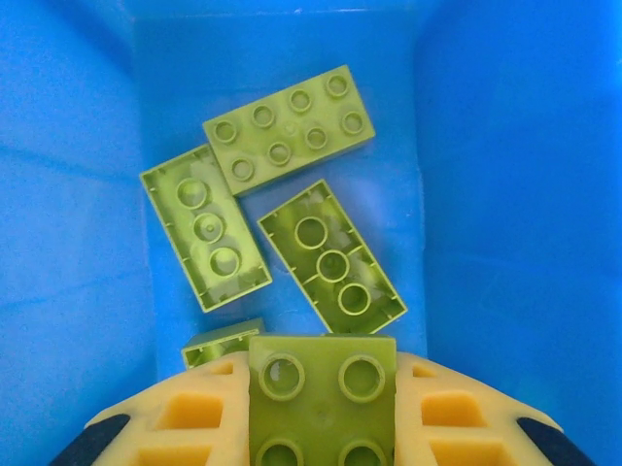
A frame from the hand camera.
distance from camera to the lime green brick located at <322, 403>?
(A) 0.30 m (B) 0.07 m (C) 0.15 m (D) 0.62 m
B
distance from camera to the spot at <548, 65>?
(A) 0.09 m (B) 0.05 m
A
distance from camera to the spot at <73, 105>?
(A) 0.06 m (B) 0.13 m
B
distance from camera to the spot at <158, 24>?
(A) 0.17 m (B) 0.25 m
A
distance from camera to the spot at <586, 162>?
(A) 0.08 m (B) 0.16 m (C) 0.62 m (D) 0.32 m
A
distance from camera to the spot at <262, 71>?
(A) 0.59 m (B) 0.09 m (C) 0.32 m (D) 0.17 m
D
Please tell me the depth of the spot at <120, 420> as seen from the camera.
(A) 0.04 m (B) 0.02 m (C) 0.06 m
C
